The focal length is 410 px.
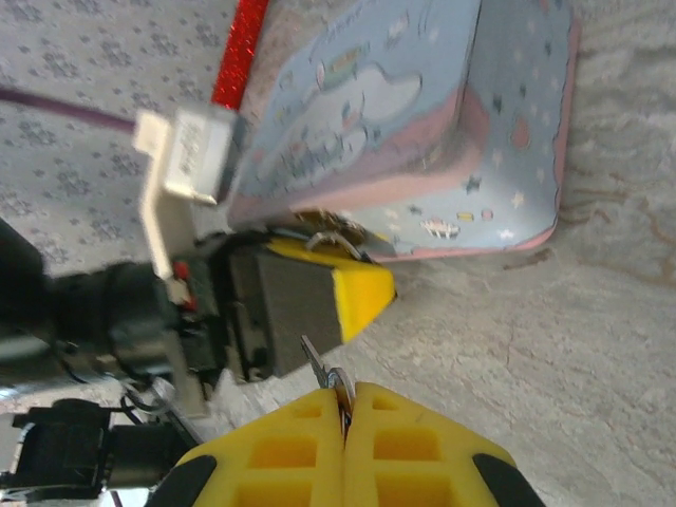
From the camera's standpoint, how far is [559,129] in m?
0.17

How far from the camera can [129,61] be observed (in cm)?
70.4

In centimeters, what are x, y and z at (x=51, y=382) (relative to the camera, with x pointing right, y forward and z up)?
(-13.2, 18.6, -5.9)

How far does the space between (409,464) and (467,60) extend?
0.414 ft

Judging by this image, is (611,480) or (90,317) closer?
(611,480)

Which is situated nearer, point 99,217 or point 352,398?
point 352,398

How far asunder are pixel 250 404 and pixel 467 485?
1.067ft

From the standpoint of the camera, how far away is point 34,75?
627mm

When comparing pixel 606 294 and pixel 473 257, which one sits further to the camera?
pixel 473 257

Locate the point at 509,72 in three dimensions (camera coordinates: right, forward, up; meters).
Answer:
(0.063, 0.152, 0.067)

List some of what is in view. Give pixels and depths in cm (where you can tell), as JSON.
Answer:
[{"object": "padlock", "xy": [322, 226], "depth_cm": 21.0}, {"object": "key", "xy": [325, 371]}, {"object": "pastel tin", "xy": [421, 128], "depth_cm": 14.2}]

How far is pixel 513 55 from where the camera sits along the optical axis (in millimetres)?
154

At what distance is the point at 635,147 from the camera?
0.16 meters

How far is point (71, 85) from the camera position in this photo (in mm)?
655

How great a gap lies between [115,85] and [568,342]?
0.78m

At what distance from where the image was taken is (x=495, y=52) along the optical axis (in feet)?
0.48

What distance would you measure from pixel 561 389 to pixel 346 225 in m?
0.12

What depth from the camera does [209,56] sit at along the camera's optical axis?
78.6 cm
